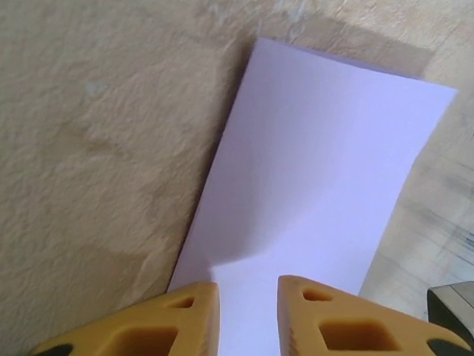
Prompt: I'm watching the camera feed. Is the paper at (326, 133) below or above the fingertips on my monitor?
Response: above

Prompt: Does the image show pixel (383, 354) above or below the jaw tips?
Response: below

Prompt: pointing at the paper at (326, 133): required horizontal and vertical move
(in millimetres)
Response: 18 mm right / 36 mm up

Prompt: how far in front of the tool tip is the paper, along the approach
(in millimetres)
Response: 10 mm

